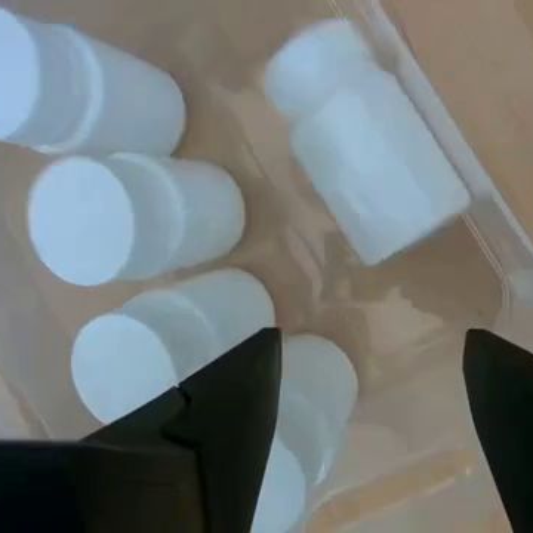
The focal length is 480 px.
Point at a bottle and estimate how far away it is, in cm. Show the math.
Location: (366, 150)
Endpoints: (294, 38), (422, 237)
Span in pixels = sqrt((422 - 294)**2 + (237 - 38)**2) = 237 px
Physical span ~ 7.4 cm
Depth = focal length * physical span / span in pixels = 480 * 7.4 / 237 = 15.0 cm
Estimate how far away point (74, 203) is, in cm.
13.3
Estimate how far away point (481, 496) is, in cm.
19.2
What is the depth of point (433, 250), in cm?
18.5
